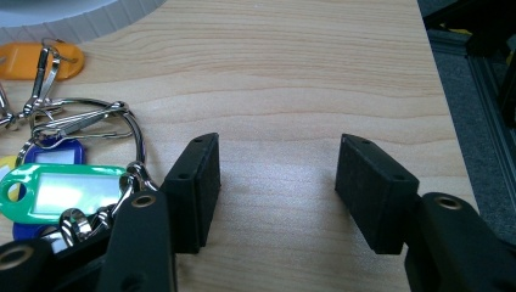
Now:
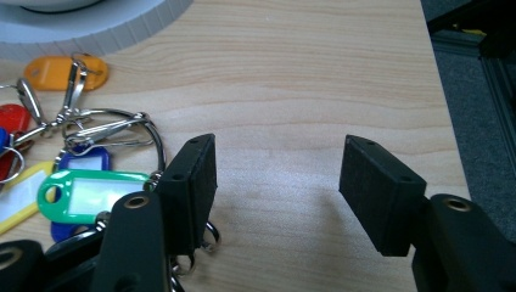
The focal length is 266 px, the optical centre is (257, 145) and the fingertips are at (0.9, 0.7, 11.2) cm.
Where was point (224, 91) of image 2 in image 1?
[210, 80]
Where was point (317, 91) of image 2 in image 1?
[309, 80]
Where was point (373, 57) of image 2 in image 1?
[366, 45]
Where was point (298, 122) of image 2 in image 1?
[290, 111]
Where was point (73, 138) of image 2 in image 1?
[41, 128]
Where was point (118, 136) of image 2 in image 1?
[94, 128]
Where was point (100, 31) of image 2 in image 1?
[75, 15]
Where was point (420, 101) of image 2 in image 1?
[416, 89]
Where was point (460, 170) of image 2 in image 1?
[460, 160]
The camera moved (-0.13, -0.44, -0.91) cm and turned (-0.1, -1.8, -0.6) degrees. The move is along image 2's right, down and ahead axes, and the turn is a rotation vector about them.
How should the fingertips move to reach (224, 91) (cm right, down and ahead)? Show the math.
Same point in image 1: (210, 80)
Lens distortion: small
Without the rotation = (210, 80) rotated by (0.1, 1.8, 0.6) degrees = (219, 79)
Shift in y = 79 − 91 = -12 px
Pixels from centre = 79 − 145 = -66 px
Depth = (focal length × move down − pixels from centre × move ahead) ÷ shift = (266 × (-0.44) − (-66) × (-0.91)) ÷ (-12) = (-117.04 − 60.06) ÷ (-12) = -177.1 ÷ (-12) = 14.8 cm
Right of the camera = (x − centre x) × depth ÷ focal length = (224 − 257) × 14.8 ÷ 266 = -1.8 cm
Down from the camera = (y − centre y) × depth ÷ focal length = (91 − 145) × 14.8 ÷ 266 = -3.0 cm
From the fingertips = (right, down, depth) − fingertips = (-1.8, -3.0, 14.8) − (0.9, 0.7, 11.2) = (-2.7, -3.7, 3.6) cm
Would the fingertips close on that exact spot? no
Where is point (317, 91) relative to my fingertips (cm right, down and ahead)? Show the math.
Same point in image 1: (309, 80)
Lens distortion: small, but the parallax is too slight for a reliable depth
Estimated depth ≈ 14.5 cm
Right of the camera = (x − centre x) × depth ÷ focal length = (317 − 257) × 14.5 ÷ 266 = 3.3 cm
Down from the camera = (y − centre y) × depth ÷ focal length = (91 − 145) × 14.5 ÷ 266 = -2.9 cm
From the fingertips = (right, down, depth) − fingertips = (3.3, -2.9, 14.5) − (0.9, 0.7, 11.2) = (2.4, -3.6, 3.3) cm
Would the fingertips close on that exact spot? no
